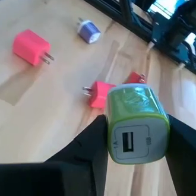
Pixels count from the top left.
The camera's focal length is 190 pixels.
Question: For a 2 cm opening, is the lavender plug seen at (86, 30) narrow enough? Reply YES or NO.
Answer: NO

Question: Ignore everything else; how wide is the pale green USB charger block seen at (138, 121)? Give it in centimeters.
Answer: Around 2.7 cm

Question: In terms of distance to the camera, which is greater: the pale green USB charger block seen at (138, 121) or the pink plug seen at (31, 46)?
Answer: The pink plug

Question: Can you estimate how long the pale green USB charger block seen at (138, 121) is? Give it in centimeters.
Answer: Around 4.3 cm

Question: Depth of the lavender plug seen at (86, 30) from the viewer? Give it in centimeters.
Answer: Around 37.8 cm

